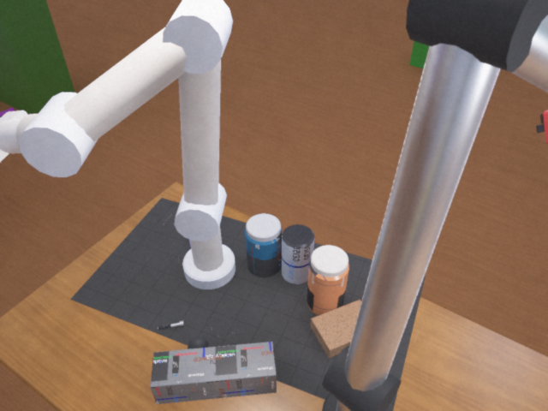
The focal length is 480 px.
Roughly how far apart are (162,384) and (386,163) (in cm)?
205.9

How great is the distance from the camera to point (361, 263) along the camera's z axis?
107.1cm

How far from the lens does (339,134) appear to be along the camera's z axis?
2.83m

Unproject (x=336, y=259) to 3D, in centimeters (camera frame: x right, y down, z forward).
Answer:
(11.7, 10.0, 89.7)

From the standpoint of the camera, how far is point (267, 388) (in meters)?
0.83

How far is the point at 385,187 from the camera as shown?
2470 mm

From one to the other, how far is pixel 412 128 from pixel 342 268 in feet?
1.54

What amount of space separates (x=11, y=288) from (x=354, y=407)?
70.31 inches

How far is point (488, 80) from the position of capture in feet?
1.31

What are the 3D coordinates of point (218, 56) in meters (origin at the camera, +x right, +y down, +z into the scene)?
(-0.077, -0.207, 0.671)

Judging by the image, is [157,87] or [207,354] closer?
[157,87]

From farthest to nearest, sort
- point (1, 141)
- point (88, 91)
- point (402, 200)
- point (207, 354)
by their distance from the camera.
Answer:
point (207, 354) → point (1, 141) → point (88, 91) → point (402, 200)

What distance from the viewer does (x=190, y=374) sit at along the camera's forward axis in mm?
809

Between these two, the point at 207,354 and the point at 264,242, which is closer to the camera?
the point at 207,354

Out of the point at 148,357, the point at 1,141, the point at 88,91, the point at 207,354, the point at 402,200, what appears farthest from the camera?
the point at 148,357

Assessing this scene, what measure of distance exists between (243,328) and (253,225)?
20.5 cm

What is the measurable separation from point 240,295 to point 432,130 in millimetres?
666

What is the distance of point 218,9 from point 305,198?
176.5 cm

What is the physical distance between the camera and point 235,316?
0.97 m

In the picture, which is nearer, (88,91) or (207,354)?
(88,91)

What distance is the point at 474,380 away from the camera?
2.836ft

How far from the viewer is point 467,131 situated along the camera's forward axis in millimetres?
426

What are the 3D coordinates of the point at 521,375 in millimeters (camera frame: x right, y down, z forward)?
(448, 308, 871)
